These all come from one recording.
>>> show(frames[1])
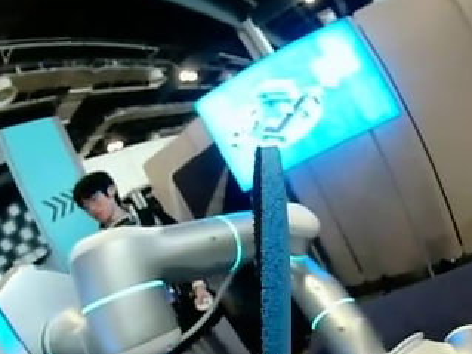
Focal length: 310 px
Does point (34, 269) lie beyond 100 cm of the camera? no
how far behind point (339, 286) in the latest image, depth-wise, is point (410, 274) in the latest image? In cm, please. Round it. 137 cm
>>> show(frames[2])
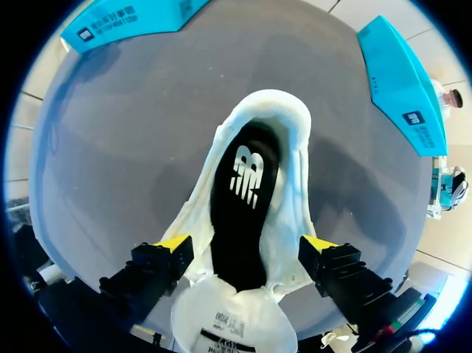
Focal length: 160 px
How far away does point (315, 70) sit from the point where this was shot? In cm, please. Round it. 20 cm
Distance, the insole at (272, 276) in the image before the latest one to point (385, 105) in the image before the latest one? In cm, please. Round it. 174 cm
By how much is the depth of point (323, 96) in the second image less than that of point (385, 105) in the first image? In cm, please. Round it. 136 cm
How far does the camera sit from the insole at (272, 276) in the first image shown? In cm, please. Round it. 8 cm
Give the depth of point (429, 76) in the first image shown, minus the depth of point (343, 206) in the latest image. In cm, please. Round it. 133 cm
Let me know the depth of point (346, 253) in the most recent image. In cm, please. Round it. 7 cm
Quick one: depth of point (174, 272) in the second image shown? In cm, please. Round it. 7 cm
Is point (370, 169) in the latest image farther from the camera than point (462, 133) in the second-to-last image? no
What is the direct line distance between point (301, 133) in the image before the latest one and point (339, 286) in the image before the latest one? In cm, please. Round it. 128 cm
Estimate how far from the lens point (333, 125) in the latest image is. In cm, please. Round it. 21 cm
